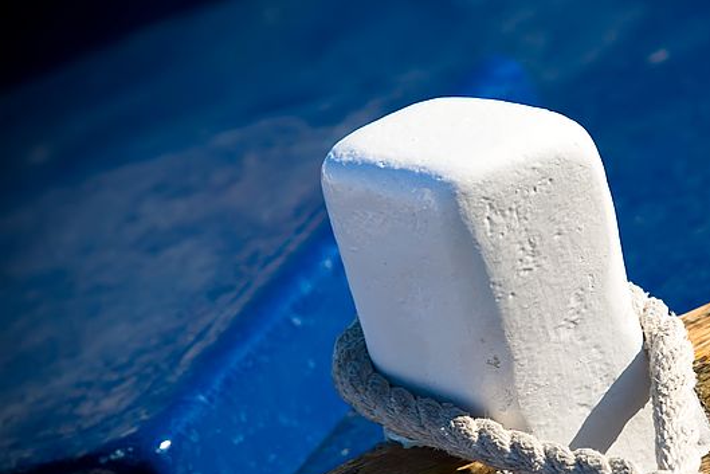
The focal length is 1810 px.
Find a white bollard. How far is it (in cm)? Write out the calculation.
Pixel: (495, 275)
Endpoints: (391, 114), (648, 469)
Apparent span = sqrt((648 - 391)^2 + (469 - 114)^2) = 438 px
Physical span: about 18.2 cm
Distance from the camera = focal length * physical span / apparent span = 1810 * 18.2 / 438 = 75.2 cm
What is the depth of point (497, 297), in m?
0.742
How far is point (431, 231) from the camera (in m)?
0.727
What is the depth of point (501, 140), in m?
0.725
